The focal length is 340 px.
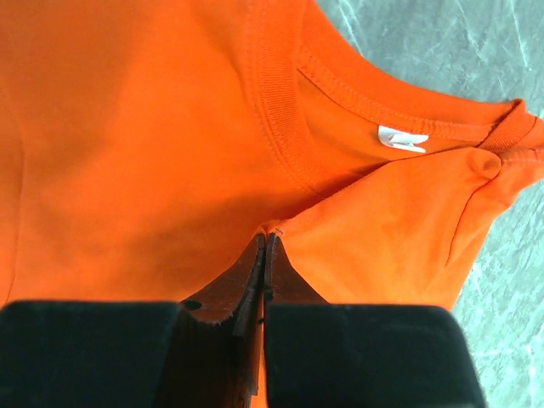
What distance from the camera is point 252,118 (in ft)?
0.566

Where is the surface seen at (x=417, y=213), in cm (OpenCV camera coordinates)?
(9.1, 0.7, 21.9)

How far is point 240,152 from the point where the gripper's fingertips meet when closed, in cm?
5.5

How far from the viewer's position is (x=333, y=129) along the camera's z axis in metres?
0.189

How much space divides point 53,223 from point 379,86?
0.186 metres

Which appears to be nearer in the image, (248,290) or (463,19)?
(248,290)

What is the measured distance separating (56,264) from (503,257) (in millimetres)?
335

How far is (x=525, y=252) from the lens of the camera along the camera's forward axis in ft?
0.990

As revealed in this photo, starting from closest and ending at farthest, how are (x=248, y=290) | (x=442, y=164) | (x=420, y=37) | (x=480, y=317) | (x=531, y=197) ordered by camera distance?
1. (x=248, y=290)
2. (x=420, y=37)
3. (x=442, y=164)
4. (x=531, y=197)
5. (x=480, y=317)

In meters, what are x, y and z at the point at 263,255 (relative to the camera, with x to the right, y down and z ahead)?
(-0.006, 0.019, 0.119)

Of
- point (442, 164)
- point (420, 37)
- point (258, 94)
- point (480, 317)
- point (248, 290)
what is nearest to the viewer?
point (248, 290)

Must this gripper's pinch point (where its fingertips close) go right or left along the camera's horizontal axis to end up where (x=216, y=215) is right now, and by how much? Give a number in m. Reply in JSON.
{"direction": "left", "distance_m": 0.029}

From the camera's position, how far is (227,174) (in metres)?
0.179

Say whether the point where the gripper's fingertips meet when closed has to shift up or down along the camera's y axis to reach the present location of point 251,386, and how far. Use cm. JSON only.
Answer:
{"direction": "down", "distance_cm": 2.2}

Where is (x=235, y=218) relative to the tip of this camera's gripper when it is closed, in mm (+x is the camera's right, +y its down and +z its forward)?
(-19, -9, 40)

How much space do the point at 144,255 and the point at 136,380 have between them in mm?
161

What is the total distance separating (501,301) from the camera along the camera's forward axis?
31.3cm

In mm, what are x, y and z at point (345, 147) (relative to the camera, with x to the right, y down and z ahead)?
(39, -32, 194)

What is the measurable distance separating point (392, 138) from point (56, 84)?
0.173 meters

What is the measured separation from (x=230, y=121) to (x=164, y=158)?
38 millimetres

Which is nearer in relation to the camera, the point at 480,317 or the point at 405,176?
the point at 405,176

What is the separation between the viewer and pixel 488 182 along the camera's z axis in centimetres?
22.5

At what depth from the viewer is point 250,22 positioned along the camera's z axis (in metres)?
0.155

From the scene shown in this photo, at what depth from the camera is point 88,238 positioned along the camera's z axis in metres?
0.166

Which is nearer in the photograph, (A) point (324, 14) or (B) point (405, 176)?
(A) point (324, 14)

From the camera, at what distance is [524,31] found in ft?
0.725

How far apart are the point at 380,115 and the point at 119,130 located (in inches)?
5.60
